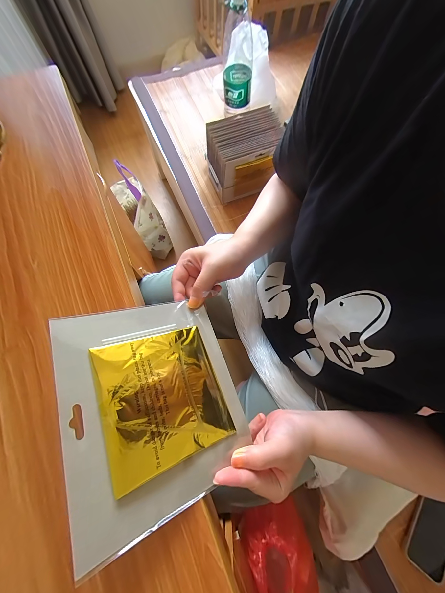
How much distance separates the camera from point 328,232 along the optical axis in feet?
0.829

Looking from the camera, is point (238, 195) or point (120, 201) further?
point (120, 201)

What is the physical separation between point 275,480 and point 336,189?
30.5cm

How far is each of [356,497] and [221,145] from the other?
83.7cm

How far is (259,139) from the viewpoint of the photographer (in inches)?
23.38

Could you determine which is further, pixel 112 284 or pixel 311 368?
pixel 311 368

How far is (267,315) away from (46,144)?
1.473 ft

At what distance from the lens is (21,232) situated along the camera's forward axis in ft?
0.966

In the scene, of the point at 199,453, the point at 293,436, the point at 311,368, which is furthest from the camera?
the point at 311,368

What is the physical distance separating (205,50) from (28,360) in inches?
79.34

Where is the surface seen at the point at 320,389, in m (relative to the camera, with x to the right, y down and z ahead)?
(0.173, 0.164, 0.395)

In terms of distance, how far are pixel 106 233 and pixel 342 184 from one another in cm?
28.0

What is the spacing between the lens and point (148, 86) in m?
0.862

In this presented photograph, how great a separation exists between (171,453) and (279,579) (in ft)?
1.835

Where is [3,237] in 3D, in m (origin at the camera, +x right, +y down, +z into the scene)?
(-0.284, -0.076, 0.290)

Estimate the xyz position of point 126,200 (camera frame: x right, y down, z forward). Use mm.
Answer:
(-432, -431, 1006)

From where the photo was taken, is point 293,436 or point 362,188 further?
point 293,436

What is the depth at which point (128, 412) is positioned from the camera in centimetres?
20.4

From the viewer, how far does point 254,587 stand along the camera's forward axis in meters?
0.337

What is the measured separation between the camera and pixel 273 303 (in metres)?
0.421

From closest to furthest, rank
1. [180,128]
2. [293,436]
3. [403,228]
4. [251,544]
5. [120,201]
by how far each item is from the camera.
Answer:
[403,228], [293,436], [251,544], [180,128], [120,201]

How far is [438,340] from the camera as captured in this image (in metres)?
0.180

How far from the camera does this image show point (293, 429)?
261mm
